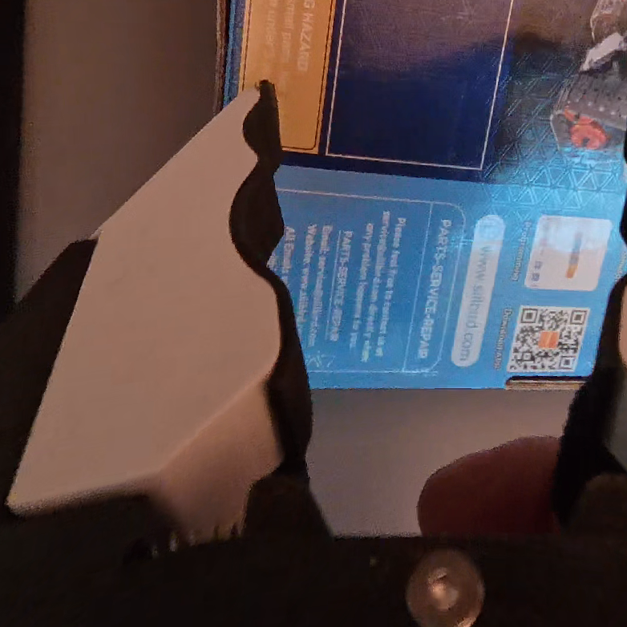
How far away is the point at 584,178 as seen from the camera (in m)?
0.152

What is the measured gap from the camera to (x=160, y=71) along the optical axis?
0.262 metres

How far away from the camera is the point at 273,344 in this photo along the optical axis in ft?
0.261

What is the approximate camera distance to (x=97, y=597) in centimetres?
6.1

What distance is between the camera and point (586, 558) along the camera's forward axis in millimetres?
55

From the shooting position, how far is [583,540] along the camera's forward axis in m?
0.056
